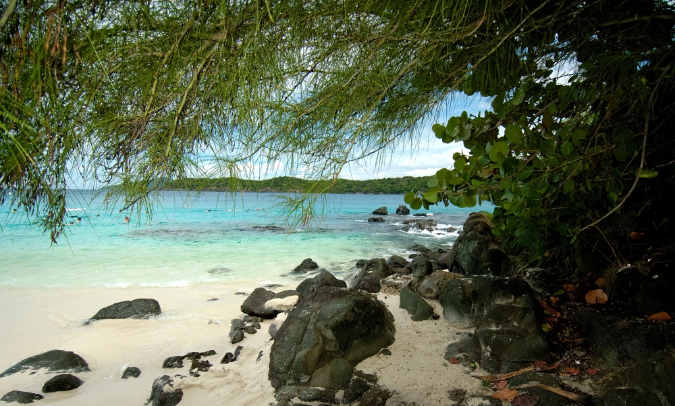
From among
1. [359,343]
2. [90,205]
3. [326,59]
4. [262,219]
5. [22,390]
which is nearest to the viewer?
[90,205]

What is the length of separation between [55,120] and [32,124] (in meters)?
0.09

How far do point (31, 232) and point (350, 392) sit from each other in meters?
17.2

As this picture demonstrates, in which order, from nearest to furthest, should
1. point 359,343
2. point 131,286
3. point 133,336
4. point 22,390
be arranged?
point 359,343 → point 22,390 → point 133,336 → point 131,286

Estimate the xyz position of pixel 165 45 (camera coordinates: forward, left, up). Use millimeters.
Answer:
(1596, 778, 710)

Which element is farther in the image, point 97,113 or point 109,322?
point 109,322

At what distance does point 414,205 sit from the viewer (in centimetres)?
200

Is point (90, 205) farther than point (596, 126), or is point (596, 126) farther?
point (596, 126)

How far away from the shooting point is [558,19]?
201cm

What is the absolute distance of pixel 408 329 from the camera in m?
3.08

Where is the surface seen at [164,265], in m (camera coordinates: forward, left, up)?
(9.43, 4.62, -1.66)

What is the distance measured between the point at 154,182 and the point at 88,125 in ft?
1.22

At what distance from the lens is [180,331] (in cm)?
471

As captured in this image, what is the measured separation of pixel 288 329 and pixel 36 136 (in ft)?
7.24

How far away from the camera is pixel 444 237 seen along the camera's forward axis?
586 inches

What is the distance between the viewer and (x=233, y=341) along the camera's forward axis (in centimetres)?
418

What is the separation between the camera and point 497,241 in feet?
18.1

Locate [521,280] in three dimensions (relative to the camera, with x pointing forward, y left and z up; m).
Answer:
(2.75, -1.43, -0.60)

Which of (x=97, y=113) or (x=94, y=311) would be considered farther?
(x=94, y=311)

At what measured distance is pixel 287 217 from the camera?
202 cm

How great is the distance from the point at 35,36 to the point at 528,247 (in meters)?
3.69

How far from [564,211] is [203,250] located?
10.9m

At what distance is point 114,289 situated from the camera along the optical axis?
726cm
